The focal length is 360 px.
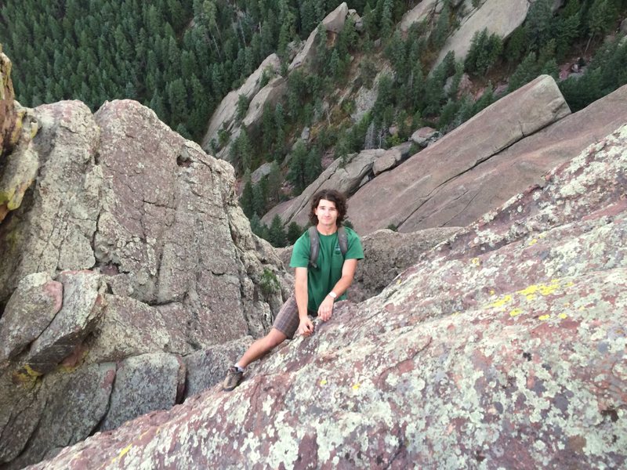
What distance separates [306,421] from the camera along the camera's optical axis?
4.34 metres

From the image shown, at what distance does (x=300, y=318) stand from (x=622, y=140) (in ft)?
21.4

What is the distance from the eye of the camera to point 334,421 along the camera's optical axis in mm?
4188

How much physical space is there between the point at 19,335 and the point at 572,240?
1296 centimetres

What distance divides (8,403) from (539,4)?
68.3 meters

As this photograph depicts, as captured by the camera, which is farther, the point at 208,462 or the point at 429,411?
the point at 208,462

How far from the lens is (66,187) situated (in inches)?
503

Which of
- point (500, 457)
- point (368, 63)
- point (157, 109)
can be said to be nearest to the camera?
point (500, 457)

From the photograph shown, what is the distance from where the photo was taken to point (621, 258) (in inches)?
175

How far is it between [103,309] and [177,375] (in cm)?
300

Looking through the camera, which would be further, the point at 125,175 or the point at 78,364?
the point at 125,175

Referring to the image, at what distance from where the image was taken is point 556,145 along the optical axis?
33219 mm

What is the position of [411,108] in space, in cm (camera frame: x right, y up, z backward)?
(1660, 2136, -6047)

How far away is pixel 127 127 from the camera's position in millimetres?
15039

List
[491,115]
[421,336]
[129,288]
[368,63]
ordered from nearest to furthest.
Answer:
1. [421,336]
2. [129,288]
3. [491,115]
4. [368,63]

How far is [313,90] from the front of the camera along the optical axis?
71750mm

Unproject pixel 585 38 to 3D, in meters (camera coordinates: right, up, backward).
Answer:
(39.28, 28.32, -51.69)

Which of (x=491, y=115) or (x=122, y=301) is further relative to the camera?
(x=491, y=115)

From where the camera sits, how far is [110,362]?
11180mm

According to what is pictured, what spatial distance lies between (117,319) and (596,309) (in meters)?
12.6

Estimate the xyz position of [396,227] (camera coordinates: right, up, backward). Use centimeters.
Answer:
(865, 78, -3750)

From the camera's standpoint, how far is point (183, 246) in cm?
1541

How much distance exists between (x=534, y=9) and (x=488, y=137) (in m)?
28.6
